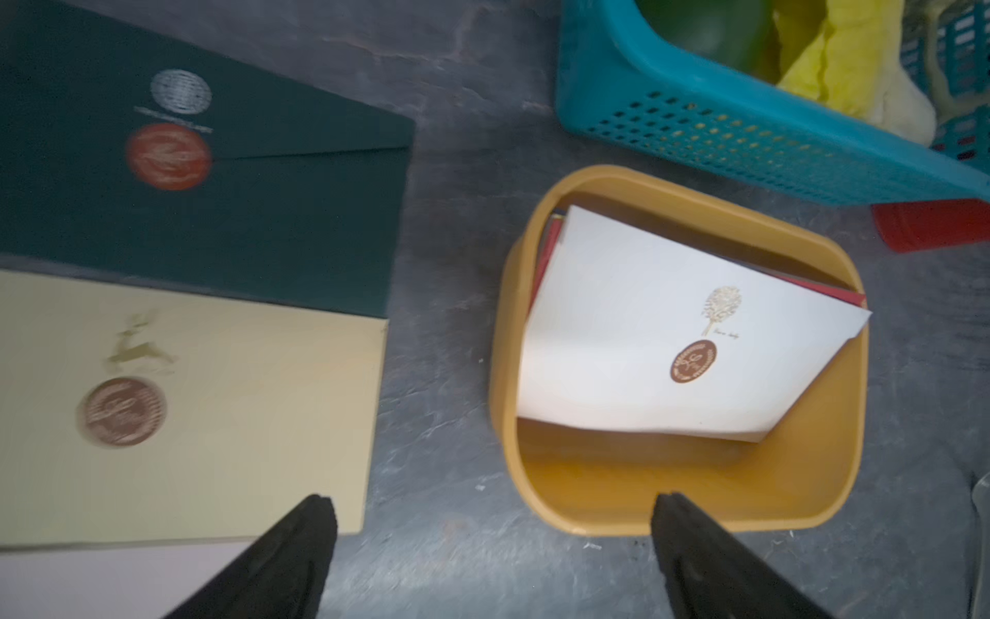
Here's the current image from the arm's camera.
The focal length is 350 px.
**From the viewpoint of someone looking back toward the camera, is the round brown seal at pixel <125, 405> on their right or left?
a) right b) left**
a) right

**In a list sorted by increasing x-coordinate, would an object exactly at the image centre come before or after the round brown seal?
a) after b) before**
a) after

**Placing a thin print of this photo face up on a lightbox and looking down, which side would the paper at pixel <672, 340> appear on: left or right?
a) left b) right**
b) right

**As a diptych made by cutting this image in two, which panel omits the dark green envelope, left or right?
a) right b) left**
a) right

